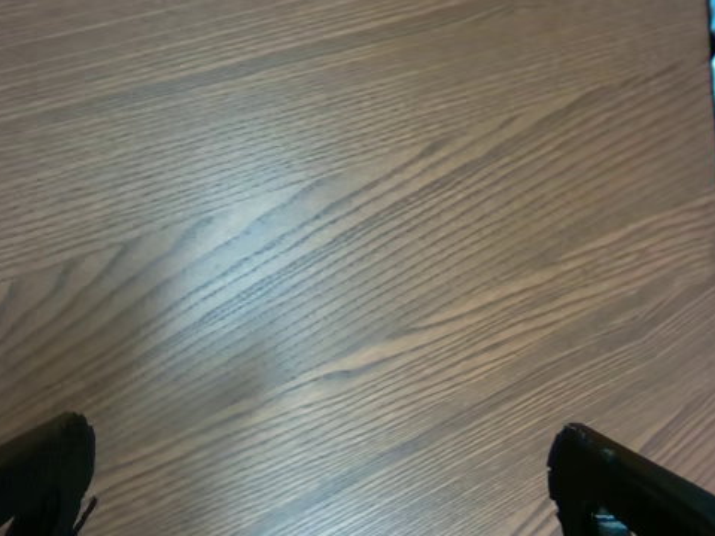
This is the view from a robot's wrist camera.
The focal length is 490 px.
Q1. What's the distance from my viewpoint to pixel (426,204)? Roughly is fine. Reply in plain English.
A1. Looking through the camera, pixel (426,204) is about 361 mm away.

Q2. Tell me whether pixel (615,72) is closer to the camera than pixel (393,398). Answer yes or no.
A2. No.

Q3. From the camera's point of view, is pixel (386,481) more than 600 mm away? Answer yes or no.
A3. No.

